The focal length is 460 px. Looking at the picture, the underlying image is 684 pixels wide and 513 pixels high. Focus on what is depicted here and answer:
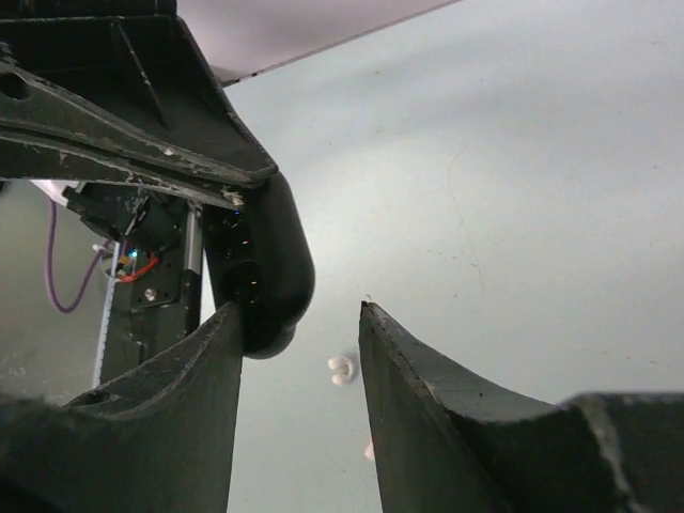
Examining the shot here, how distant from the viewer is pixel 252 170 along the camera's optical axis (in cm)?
14.1

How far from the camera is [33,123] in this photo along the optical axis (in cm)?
13.5

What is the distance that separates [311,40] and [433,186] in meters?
0.352

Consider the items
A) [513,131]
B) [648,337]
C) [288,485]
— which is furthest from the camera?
[513,131]

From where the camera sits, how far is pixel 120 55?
157mm

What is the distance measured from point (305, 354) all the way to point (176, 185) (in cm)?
34.5

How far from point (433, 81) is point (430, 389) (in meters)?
0.548

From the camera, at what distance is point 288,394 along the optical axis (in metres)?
0.455

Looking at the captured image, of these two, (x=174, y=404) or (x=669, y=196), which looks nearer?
(x=174, y=404)

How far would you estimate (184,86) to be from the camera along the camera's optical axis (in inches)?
6.46

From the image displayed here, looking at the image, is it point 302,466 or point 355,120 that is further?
point 355,120

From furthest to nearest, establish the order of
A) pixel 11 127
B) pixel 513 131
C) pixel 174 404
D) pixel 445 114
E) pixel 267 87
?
pixel 267 87
pixel 445 114
pixel 513 131
pixel 11 127
pixel 174 404

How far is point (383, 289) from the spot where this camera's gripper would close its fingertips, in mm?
329

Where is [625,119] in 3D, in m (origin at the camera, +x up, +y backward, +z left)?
(0.134, -0.472, -0.276)

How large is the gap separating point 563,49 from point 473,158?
164 mm

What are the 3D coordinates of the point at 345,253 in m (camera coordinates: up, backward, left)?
(0.003, -0.503, -0.002)

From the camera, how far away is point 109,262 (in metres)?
0.603

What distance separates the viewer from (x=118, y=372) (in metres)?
0.521

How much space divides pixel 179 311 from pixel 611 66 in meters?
0.543

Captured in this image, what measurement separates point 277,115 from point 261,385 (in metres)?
0.363

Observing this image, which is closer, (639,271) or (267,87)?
(639,271)

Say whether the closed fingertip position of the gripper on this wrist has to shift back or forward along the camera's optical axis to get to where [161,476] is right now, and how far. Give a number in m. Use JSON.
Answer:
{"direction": "back", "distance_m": 0.088}

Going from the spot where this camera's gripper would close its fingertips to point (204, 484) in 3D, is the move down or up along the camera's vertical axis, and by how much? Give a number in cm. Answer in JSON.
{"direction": "down", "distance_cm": 2.5}

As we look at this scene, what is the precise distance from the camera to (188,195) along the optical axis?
0.146 meters

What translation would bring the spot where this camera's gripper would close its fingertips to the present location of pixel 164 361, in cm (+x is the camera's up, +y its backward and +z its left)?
(-0.4, 5.7, 2.3)

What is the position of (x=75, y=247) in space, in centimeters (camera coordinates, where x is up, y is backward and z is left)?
(1.3, -64.1, 39.2)

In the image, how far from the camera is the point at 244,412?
0.460 m
